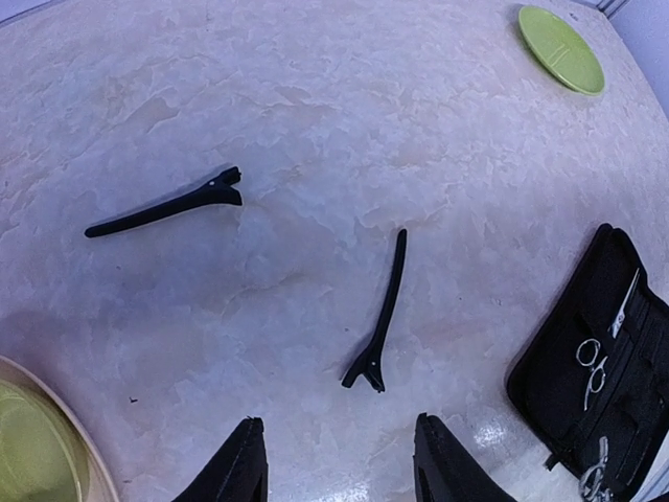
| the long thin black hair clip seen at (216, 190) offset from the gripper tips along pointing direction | 16.0 cm |
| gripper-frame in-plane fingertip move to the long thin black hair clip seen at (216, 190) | left 7.7 cm, up 2.2 cm |
